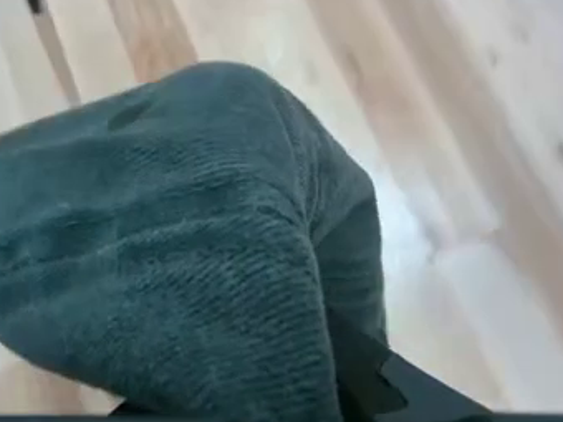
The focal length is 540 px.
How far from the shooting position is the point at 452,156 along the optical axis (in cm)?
36.1

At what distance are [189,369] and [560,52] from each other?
38.5 centimetres

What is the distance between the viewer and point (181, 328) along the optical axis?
0.074 m

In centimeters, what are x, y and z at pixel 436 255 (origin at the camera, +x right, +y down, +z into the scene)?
(9.4, 2.8, 34.6)

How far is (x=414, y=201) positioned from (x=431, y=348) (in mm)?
91

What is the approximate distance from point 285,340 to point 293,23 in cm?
34.8

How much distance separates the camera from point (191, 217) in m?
0.082

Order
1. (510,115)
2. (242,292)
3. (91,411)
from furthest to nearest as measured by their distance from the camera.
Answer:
(510,115) → (91,411) → (242,292)

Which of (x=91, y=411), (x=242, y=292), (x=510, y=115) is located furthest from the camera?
(x=510, y=115)

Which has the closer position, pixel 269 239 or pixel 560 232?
pixel 269 239

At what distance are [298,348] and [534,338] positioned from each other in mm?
304

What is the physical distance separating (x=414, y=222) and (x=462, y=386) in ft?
0.330

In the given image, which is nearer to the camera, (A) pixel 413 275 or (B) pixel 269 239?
(B) pixel 269 239

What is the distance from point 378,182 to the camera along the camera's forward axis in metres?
0.358

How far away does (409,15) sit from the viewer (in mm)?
386

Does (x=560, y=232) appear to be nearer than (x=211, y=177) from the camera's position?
No

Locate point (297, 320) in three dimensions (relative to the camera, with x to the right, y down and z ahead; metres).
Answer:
(0.002, 0.015, 0.074)

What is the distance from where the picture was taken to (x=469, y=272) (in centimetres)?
34.3

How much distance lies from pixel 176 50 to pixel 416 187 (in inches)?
7.59

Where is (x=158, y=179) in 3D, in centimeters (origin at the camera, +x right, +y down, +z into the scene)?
(-2.0, -0.5, 8.6)

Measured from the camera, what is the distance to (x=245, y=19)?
15.30 inches

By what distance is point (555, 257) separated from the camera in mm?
345

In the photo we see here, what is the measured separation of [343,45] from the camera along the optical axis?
15.04 inches
